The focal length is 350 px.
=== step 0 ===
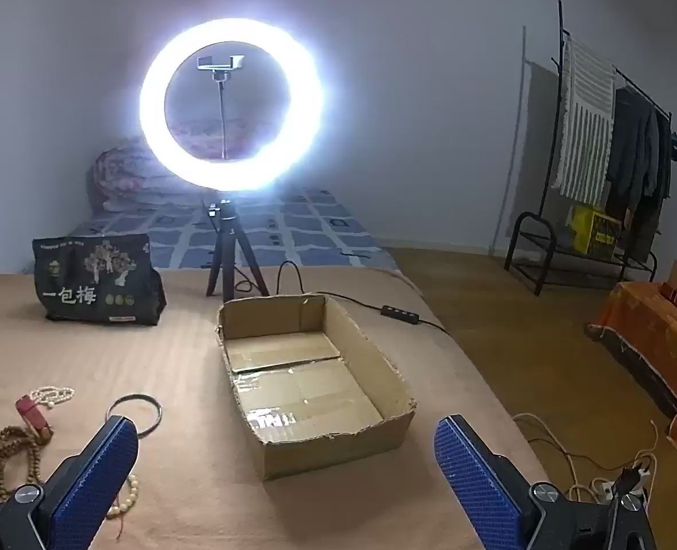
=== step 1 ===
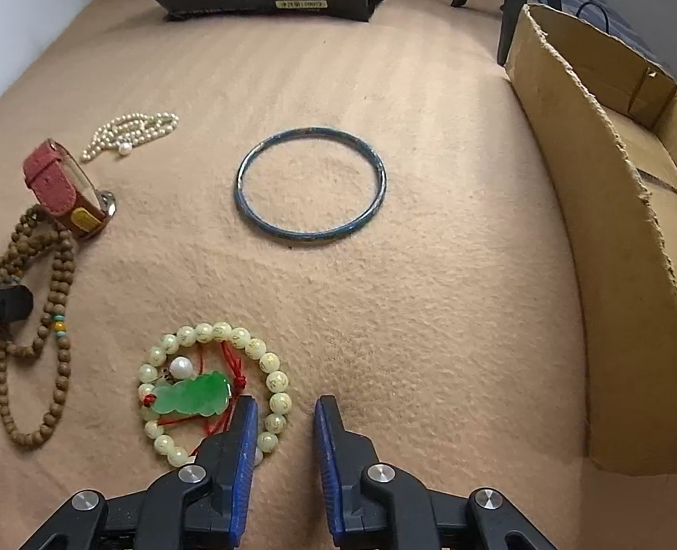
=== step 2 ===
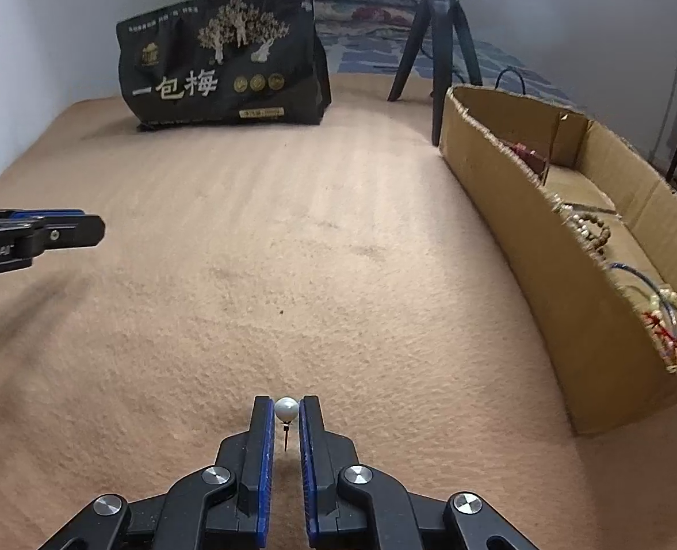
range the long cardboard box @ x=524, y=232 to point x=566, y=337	58 mm
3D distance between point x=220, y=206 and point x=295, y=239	68 mm
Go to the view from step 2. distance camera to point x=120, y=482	106 mm
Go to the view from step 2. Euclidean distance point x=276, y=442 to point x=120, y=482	70 mm
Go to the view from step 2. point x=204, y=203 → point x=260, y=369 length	144 mm
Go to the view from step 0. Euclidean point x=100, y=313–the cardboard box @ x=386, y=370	455 mm
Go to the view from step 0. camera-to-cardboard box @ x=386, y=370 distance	402 mm
